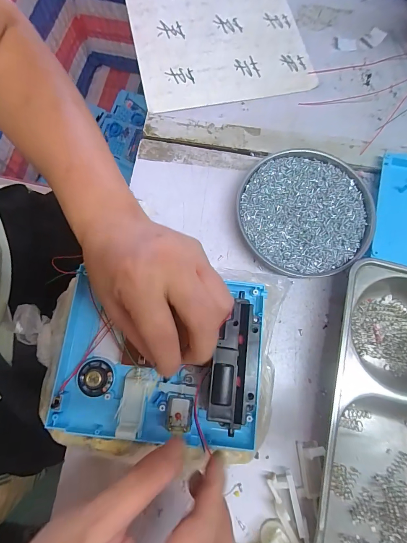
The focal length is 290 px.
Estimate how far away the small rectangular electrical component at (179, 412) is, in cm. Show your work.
Edge pixels: (179, 396), (179, 433)
Real span: about 2.9 cm
Apparent span = 433 - 396 = 37 px
Distance = focal length * real span / apparent span = 290 * 2.9 / 37 = 22.7 cm
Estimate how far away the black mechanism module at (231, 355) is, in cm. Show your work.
Edge pixels: (240, 291), (229, 436)
Real span: about 11.3 cm
Apparent span = sqrt((240 - 229)^2 + (436 - 291)^2) = 145 px
Distance = focal length * real span / apparent span = 290 * 11.3 / 145 = 22.6 cm
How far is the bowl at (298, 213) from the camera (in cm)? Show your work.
Edge pixels: (236, 213), (375, 213)
Real span: about 14.3 cm
Apparent span = 375 - 236 = 139 px
Distance = focal length * real span / apparent span = 290 * 14.3 / 139 = 29.8 cm
